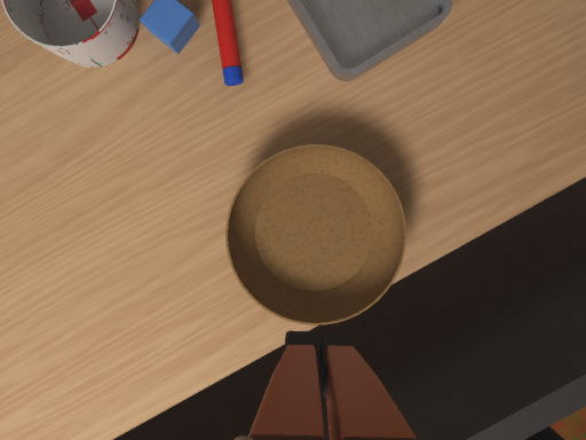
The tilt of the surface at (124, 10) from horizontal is 88°.
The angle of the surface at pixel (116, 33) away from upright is 2°.
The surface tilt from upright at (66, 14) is 90°.
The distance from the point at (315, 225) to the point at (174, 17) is 22.7 cm.
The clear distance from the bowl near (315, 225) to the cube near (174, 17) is 13.5 cm.
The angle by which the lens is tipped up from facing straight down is 3°.
